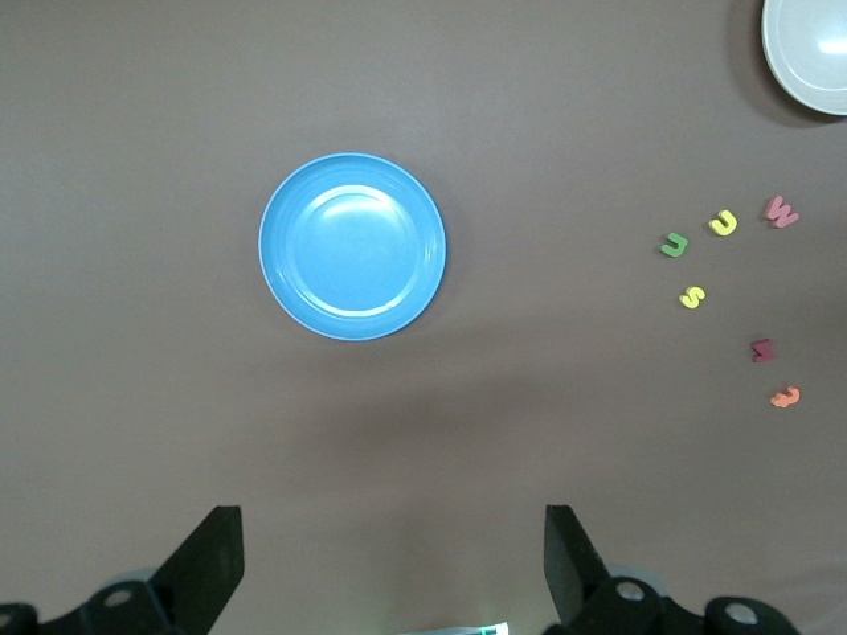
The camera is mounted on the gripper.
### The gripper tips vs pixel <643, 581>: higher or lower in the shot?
The gripper tips are higher in the shot.

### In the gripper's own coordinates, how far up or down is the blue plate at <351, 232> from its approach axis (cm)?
You'd move 12.6 cm up.

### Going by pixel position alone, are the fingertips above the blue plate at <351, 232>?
No.

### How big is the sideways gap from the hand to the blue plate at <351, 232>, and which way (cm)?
I'd say 7.3 cm left.

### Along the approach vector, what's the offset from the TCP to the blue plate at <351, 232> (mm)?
Approx. 406 mm.

